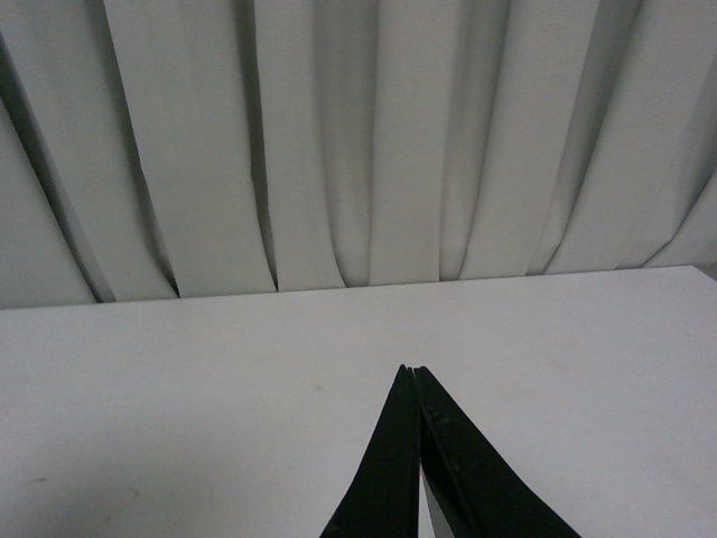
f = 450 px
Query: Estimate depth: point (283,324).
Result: 21 in.
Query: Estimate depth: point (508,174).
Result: 20 in.
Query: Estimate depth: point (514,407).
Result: 17 in.
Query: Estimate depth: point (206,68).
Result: 16 in.
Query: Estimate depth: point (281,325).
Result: 21 in.
